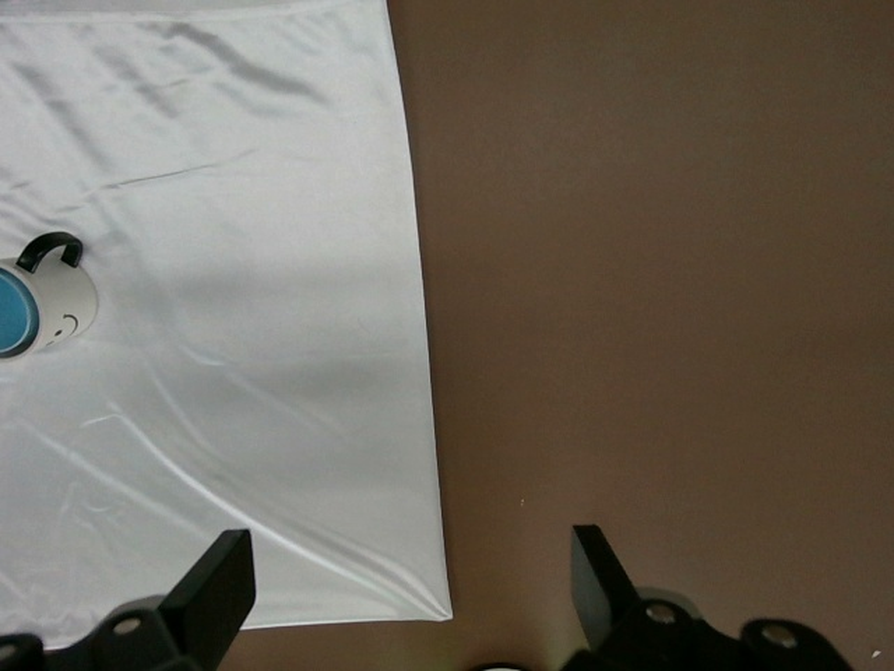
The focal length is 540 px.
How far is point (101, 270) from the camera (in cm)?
55.3
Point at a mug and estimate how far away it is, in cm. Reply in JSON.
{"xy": [48, 294], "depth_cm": 49.1}
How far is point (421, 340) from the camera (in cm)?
56.7
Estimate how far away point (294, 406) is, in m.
0.587
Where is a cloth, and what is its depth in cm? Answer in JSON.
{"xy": [215, 143], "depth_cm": 52.1}
